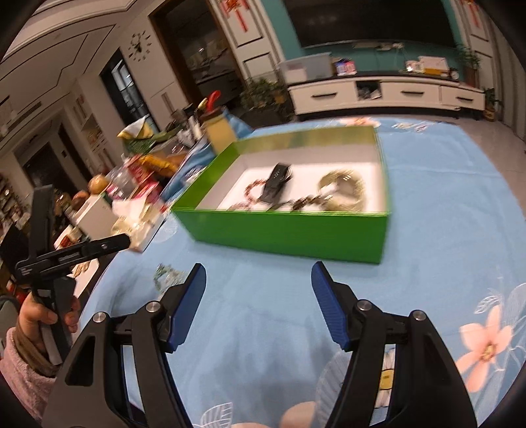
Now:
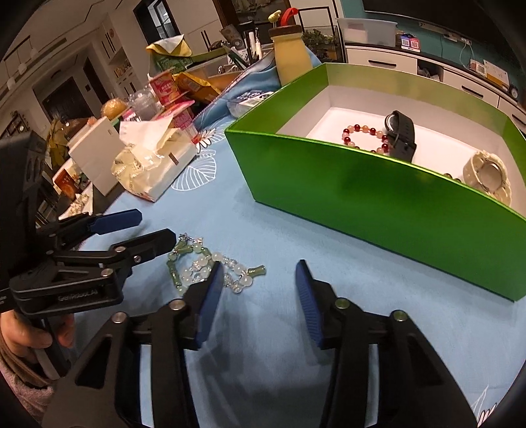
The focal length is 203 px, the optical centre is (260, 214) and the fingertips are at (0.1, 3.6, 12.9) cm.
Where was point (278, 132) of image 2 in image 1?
[198, 206]
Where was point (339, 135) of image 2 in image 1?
[243, 192]
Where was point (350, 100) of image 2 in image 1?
[259, 161]
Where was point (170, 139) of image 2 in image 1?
[147, 211]
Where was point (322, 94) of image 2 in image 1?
[236, 163]
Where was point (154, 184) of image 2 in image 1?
[141, 241]
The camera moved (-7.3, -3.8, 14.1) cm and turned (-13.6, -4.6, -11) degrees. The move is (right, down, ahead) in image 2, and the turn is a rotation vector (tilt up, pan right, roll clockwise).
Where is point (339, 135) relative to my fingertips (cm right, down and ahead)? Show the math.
In image 1: (243, 192)
Lens distortion: too large to triangulate
Depth: about 21.2 cm
Right of the camera: about 9.2 cm
Down from the camera: about -9.2 cm
Offset = (right, down, depth) - fingertips = (9.2, -9.2, 21.2) - (0.1, 3.6, 12.9) = (9.1, -12.8, 8.3) cm
Between the fingers? no
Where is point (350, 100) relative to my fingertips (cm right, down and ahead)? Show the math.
In image 1: (259, 161)
Lens distortion: too large to triangulate
Depth: about 23.2 cm
Right of the camera: about 12.7 cm
Down from the camera: about -15.9 cm
Offset = (right, down, depth) - fingertips = (12.7, -15.9, 23.2) - (0.1, 3.6, 12.9) = (12.6, -19.5, 10.3) cm
Between the fingers? no
